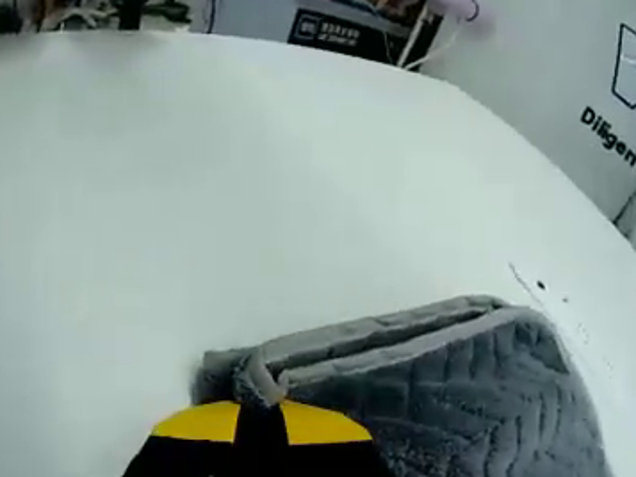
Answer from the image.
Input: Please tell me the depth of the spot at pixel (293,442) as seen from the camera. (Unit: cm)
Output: ~8.2 centimeters
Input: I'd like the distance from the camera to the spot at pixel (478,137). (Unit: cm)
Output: ~56.8 centimeters
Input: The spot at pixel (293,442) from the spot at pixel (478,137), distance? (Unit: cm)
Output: ~59.6 centimeters
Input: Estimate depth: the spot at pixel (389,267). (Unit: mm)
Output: ~227 millimeters
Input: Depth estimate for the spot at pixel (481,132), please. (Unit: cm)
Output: ~60.8 centimeters
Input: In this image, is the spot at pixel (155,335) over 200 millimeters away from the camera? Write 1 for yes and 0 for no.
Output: 0
